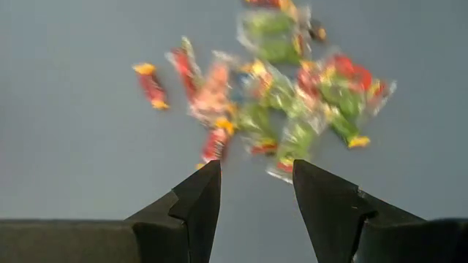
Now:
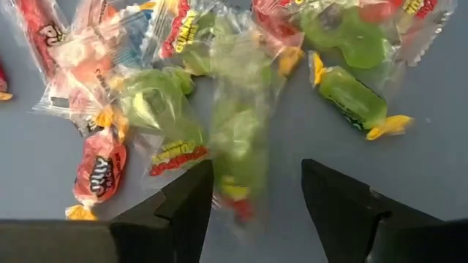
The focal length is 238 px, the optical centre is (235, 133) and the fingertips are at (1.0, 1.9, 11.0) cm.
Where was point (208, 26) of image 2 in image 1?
[277, 86]
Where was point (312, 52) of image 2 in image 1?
[326, 103]
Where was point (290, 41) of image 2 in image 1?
[316, 97]
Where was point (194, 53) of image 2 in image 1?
[269, 97]
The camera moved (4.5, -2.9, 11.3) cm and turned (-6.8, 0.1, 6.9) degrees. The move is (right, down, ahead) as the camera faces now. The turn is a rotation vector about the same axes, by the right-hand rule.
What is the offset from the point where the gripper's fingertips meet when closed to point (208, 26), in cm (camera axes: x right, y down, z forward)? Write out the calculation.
Match in image 1: (277, 86)
Lens distortion: small
With the camera's turn undone = (277, 86) rotated by (6.8, -0.1, -6.9) degrees = (270, 51)
Disparity in x = 270 - 208 = 62 px
Pixels from centre = 270 - 235 = 35 px
Depth = (focal length · move right - pixels from centre · move ahead) / disparity = (238 · 4.5 - 35 · 11.3) / 62 = (1071 - 395.5) / 62 = 675.5 / 62 = 10.9 cm
Right of the camera = (x - centre x) · depth / focal length = (208 - 235) · 10.9 / 238 = -1.2 cm
Down from the camera = (y - centre y) · depth / focal length = (26 - 133) · 10.9 / 238 = -4.9 cm
From the fingertips = (right, down, depth) - fingertips = (-1.2, -4.9, 10.9) - (1.0, 1.9, 11.0) = (-2.2, -6.8, -0.1) cm
Would closing now pinch that exact spot? no
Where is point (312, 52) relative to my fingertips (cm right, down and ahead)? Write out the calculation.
Match in image 1: (326, 103)
Lens distortion: small, but the parallax is too slight for a reliable depth
Estimated depth ≈ 10.6 cm
Right of the camera = (x - centre x) · depth / focal length = (312 - 235) · 10.6 / 238 = 3.4 cm
Down from the camera = (y - centre y) · depth / focal length = (52 - 133) · 10.6 / 238 = -3.6 cm
From the fingertips = (right, down, depth) - fingertips = (3.4, -3.6, 10.6) - (1.0, 1.9, 11.0) = (2.4, -5.5, -0.4) cm
Would closing now pinch that exact spot? no
